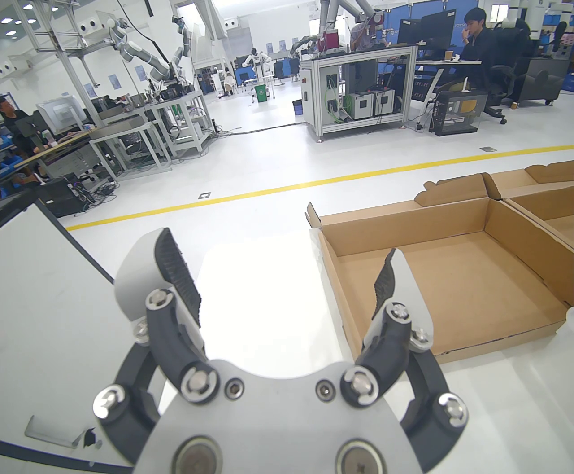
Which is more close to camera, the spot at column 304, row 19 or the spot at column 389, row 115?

The spot at column 389, row 115.

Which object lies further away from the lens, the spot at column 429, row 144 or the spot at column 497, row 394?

The spot at column 429, row 144.

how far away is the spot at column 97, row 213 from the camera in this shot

2.40 meters.

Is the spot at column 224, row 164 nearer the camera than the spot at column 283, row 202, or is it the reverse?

The spot at column 283, row 202.

